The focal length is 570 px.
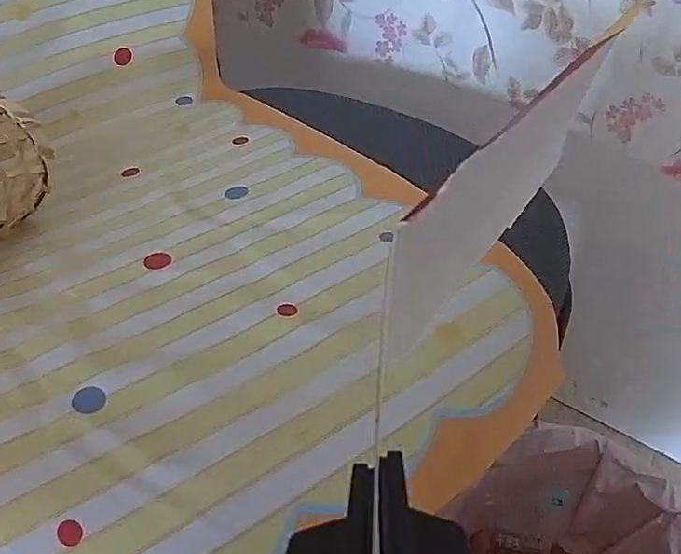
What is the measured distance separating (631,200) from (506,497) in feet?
1.221

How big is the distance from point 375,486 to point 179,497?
0.111m

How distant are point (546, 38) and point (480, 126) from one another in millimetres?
144

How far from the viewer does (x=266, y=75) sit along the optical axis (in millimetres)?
811

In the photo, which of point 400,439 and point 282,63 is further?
point 282,63

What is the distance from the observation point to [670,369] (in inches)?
26.88

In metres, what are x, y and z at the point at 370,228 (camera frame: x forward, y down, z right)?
(0.322, -0.027, 0.017)

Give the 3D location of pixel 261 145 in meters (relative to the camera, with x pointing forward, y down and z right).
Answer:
(0.400, -0.094, -0.056)

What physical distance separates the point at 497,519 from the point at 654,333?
357 mm

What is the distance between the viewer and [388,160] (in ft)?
1.245

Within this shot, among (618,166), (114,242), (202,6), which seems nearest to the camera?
(114,242)

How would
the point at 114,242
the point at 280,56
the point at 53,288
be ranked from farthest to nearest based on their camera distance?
the point at 280,56 → the point at 114,242 → the point at 53,288

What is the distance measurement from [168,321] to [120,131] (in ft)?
0.776

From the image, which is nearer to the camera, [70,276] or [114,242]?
[70,276]

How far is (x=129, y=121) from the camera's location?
440 millimetres

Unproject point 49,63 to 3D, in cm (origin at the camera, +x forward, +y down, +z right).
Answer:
(38.7, -17.1, -22.6)

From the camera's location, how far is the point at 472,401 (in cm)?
25.1

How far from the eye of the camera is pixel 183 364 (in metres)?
0.239

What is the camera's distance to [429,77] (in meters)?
0.680

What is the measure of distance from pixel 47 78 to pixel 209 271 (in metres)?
0.246

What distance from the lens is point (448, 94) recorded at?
67.7cm

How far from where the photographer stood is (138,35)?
427 mm

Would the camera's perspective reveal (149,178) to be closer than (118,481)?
No
